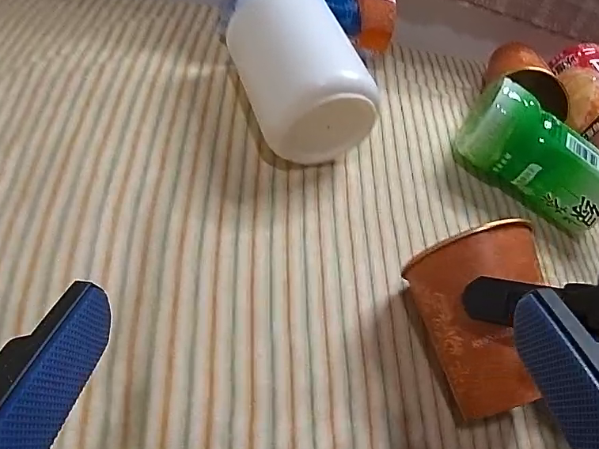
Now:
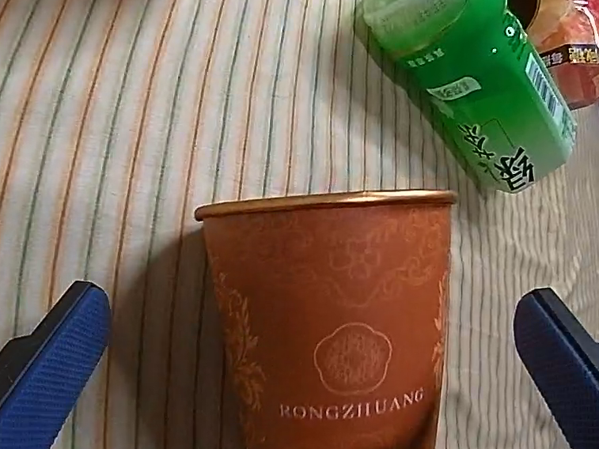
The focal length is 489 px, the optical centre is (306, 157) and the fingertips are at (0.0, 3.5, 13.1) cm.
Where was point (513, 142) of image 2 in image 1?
[576, 195]
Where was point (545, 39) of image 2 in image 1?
[585, 117]
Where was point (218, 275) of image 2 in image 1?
[424, 292]
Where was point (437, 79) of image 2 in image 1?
[514, 173]
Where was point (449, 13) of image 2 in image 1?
[505, 129]
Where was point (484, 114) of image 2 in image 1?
[551, 184]
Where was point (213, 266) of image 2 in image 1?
[418, 292]
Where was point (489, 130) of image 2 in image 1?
[558, 192]
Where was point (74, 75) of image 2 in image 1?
[307, 225]
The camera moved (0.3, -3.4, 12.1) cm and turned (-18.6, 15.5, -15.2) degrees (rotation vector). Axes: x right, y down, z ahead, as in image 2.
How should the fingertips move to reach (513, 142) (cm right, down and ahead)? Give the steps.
In image 1: (576, 195)
Lens distortion: too large to triangulate
Depth by eye ≈ 21.7 cm
Right of the camera ≈ 9.8 cm
Down from the camera ≈ -0.7 cm
From the fingertips = (right, down, depth) − fingertips = (9.8, -0.7, 21.7) − (0.0, 3.5, 13.1) = (9.8, -4.2, 8.6) cm
Between the fingers? no
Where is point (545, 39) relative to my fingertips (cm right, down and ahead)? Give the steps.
In image 1: (585, 117)
Lens distortion: too large to triangulate
Depth by eye ≈ 27.2 cm
Right of the camera ≈ 14.9 cm
Down from the camera ≈ -7.4 cm
From the fingertips = (right, down, depth) − fingertips = (14.9, -7.4, 27.2) − (0.0, 3.5, 13.1) = (14.9, -10.9, 14.1) cm
Between the fingers? no
